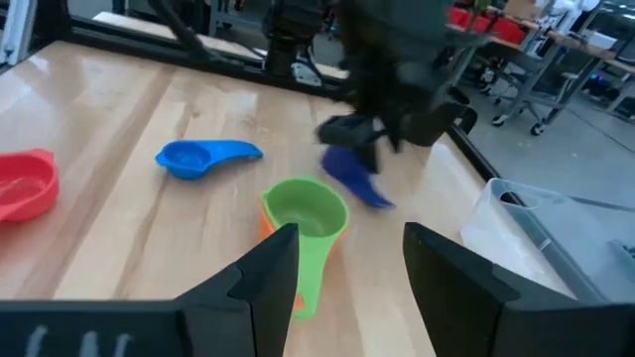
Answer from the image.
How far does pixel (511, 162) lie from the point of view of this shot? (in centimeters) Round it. The depth is 268 centimeters.
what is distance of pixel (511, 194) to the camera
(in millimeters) Approximately 402 millimeters.
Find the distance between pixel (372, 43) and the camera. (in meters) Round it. Roughly 0.31 meters from the viewpoint.
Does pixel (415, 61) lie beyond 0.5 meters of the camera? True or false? false
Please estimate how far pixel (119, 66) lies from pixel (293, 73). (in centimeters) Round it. ~28 centimeters
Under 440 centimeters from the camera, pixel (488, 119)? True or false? true
